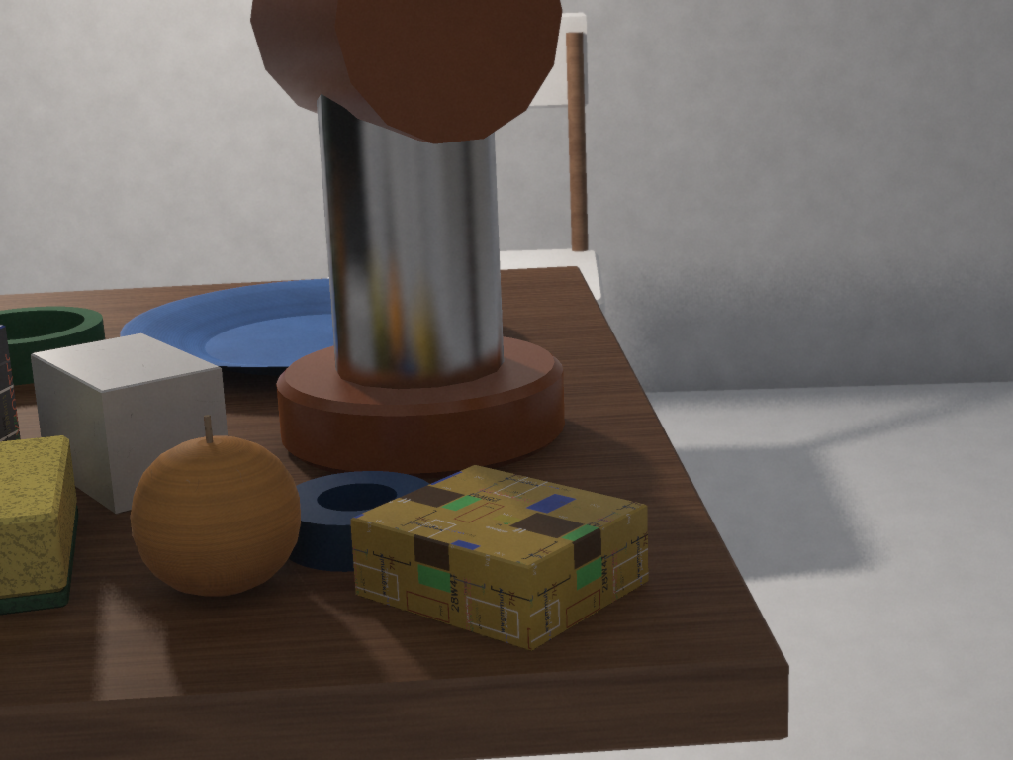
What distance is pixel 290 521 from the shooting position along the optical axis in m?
0.552

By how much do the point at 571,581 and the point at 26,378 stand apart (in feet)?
1.496

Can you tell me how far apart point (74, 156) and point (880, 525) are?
1851 mm

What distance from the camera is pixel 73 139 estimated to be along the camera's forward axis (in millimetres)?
3234

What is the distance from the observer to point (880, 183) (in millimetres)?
3214

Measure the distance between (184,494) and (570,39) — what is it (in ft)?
6.634

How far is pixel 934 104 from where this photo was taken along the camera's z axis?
316.6 centimetres

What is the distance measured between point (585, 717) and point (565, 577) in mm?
48

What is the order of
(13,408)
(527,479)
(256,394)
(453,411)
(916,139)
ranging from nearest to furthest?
(527,479) → (453,411) → (13,408) → (256,394) → (916,139)

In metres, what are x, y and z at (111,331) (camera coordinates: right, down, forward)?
(-0.255, -0.032, 0.979)

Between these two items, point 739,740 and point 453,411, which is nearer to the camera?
point 739,740

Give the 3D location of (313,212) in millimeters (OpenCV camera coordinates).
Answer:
(-416, -361, 3264)

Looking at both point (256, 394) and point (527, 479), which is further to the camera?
point (256, 394)

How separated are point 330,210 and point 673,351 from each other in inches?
105.20

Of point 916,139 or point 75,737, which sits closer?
point 75,737

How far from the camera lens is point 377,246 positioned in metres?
0.679

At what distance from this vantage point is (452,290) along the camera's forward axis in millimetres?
687

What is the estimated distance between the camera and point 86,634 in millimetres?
535

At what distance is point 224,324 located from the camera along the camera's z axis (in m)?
0.957

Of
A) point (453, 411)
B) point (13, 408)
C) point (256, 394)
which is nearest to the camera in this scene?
point (453, 411)

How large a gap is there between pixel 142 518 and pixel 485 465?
0.185 meters

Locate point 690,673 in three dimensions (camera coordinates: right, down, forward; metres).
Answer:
(0.060, 0.096, 0.494)

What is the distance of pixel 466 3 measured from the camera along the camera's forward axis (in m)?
0.640
